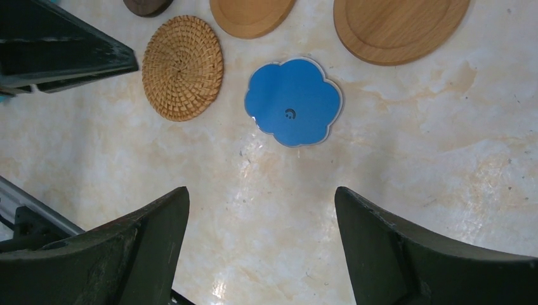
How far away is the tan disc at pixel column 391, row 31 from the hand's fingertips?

Around 0.152 meters.

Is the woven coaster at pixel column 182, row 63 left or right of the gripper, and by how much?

Left 0.085 meters.

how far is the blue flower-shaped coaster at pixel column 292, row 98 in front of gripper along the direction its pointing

Around 0.109 meters.

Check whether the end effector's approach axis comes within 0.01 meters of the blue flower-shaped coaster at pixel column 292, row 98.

No.

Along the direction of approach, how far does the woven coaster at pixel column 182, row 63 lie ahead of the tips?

Around 0.172 meters.

